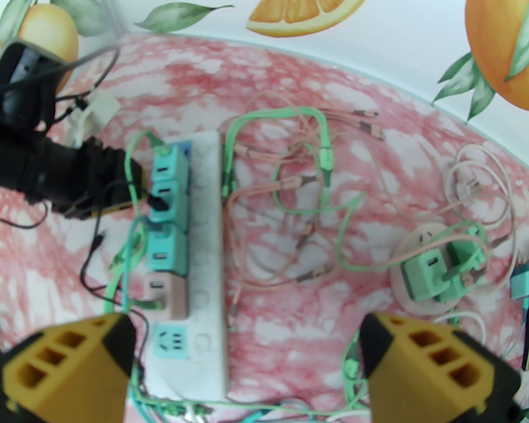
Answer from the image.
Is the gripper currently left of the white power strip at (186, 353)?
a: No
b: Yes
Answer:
a
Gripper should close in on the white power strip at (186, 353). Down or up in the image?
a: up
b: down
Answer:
b
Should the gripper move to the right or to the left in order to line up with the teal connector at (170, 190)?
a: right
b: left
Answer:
b
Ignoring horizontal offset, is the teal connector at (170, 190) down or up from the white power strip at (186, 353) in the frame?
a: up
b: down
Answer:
a
